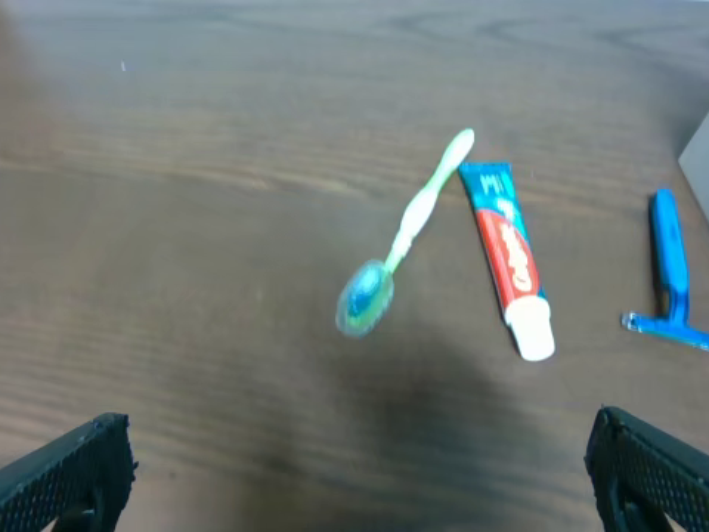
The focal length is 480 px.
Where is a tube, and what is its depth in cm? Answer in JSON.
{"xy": [486, 176], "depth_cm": 30.6}
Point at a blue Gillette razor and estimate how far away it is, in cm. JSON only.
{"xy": [669, 325], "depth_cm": 23.6}
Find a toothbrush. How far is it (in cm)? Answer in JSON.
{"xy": [365, 297], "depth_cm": 23.9}
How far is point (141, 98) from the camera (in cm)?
38.8
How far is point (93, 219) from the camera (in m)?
0.301
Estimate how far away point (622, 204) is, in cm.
30.5
